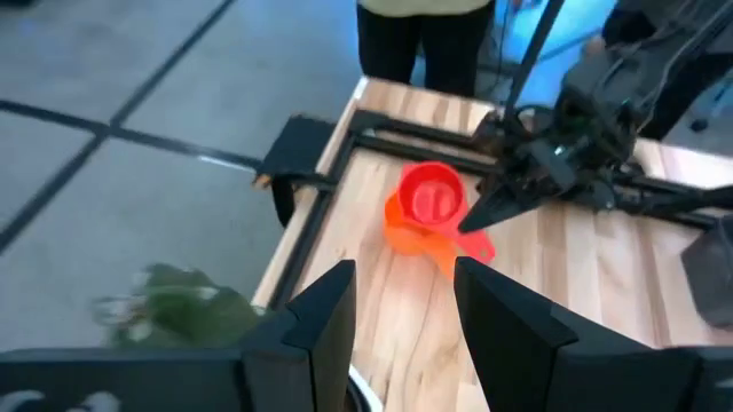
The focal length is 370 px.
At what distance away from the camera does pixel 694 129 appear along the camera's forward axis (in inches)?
78.10

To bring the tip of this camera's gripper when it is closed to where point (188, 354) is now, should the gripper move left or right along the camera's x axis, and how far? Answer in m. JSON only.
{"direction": "left", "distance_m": 0.028}

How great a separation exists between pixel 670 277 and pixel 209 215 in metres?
1.457

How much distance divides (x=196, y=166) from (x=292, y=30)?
1263mm

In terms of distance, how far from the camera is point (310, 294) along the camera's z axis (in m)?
0.080

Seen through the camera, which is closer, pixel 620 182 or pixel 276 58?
pixel 620 182

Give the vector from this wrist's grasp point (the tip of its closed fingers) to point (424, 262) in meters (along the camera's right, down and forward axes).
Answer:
(0.067, 0.054, 0.414)

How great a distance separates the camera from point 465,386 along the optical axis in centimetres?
43.4

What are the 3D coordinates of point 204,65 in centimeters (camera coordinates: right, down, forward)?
(-95.1, -83.5, 212.0)

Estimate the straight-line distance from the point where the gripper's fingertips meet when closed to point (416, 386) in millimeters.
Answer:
376

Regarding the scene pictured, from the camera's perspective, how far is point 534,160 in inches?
16.73

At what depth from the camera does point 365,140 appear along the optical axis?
2.085 ft

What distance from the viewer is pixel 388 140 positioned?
636 millimetres

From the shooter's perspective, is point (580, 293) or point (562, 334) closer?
point (562, 334)

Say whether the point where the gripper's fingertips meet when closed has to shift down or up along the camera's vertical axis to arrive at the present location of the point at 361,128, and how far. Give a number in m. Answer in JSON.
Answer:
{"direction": "up", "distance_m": 0.161}

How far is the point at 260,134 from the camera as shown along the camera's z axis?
179.5 centimetres

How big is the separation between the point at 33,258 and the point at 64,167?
18.32 inches

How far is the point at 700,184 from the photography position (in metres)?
0.621

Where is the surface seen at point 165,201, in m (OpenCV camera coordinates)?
(-0.846, -0.036, 1.528)

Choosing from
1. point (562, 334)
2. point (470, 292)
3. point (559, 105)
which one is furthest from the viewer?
point (559, 105)

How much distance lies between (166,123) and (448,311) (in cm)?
182.0

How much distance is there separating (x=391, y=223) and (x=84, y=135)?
1.889 meters

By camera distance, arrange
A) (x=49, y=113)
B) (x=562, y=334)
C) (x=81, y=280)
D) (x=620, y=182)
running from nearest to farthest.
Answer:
(x=562, y=334), (x=620, y=182), (x=81, y=280), (x=49, y=113)

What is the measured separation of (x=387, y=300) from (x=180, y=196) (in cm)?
134.9

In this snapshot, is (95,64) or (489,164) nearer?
(489,164)

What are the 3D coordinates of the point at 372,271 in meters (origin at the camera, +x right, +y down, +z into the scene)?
(0.004, 0.084, 0.513)

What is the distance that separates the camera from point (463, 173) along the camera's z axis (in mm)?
620
